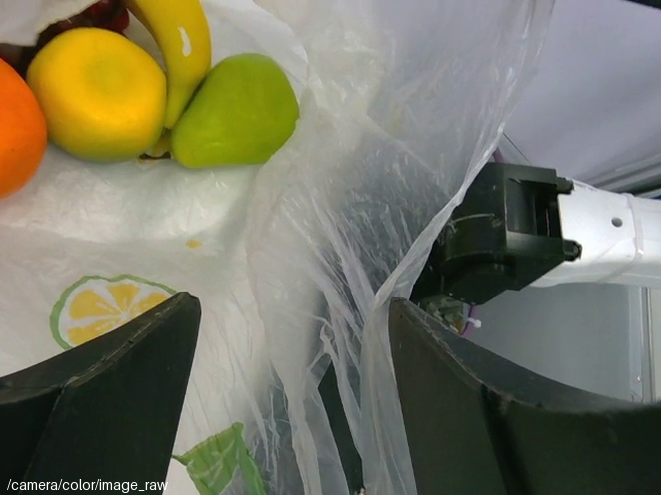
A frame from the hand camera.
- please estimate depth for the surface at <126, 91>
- 9.5 inches.
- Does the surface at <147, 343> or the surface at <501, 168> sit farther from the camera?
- The surface at <501, 168>.
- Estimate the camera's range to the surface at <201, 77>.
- 11.3 inches.
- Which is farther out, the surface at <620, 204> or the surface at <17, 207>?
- The surface at <620, 204>.
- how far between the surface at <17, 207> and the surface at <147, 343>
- 7.6 inches.
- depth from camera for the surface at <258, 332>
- 11.9 inches.
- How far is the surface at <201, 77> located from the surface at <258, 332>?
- 6.8 inches.
